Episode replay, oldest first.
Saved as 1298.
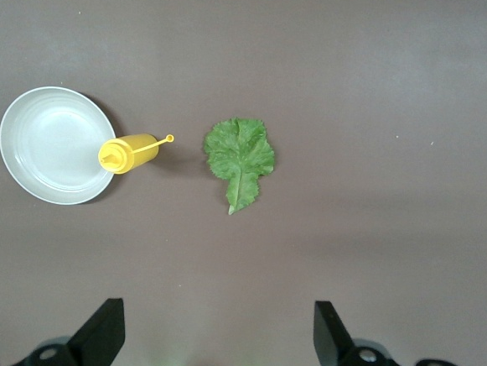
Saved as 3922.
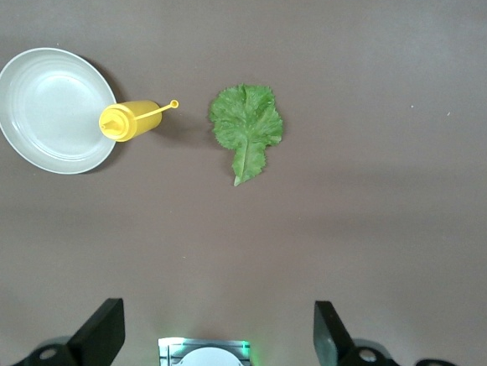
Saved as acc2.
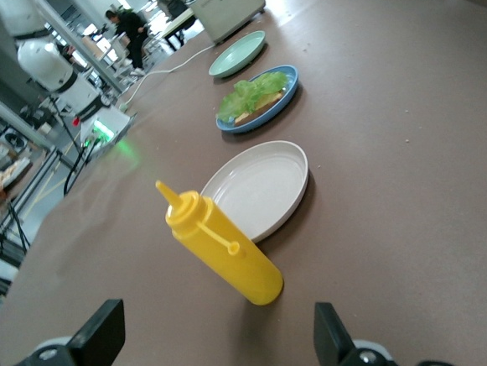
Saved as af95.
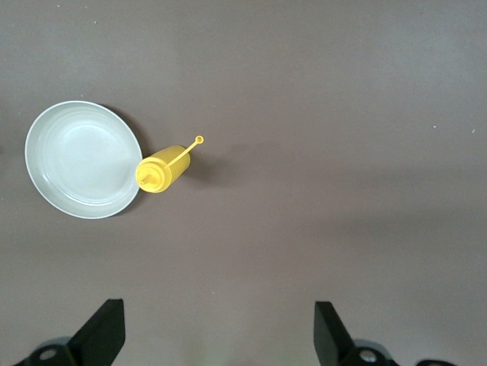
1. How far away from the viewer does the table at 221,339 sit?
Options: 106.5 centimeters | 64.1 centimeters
64.1 centimeters
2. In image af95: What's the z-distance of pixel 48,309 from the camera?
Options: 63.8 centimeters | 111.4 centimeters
63.8 centimeters
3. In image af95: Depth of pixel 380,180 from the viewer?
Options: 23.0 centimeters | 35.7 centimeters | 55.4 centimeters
55.4 centimeters
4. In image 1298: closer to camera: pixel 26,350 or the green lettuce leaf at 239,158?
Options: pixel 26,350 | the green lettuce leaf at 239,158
the green lettuce leaf at 239,158
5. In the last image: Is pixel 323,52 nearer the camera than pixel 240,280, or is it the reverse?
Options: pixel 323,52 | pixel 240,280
pixel 323,52
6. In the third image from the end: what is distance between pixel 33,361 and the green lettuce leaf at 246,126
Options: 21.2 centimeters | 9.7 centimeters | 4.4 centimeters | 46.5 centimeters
46.5 centimeters
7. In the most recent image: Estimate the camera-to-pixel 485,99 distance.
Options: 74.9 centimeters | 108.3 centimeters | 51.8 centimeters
51.8 centimeters
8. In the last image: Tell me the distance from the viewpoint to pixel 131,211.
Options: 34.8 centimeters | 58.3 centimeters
58.3 centimeters
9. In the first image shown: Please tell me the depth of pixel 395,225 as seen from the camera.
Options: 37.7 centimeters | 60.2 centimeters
60.2 centimeters
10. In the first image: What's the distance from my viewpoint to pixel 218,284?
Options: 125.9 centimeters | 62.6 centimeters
62.6 centimeters
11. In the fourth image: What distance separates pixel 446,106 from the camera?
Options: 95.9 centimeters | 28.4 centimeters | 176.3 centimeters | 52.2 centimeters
52.2 centimeters
